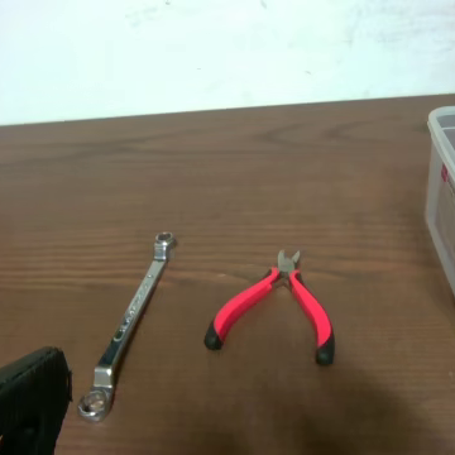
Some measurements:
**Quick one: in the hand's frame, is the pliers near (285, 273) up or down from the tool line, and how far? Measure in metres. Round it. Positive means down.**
0.10

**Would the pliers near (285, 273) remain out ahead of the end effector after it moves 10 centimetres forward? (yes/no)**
yes

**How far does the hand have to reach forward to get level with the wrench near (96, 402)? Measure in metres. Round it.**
0.11

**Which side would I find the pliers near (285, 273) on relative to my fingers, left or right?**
right

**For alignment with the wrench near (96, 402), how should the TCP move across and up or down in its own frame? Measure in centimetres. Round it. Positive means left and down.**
11, 14

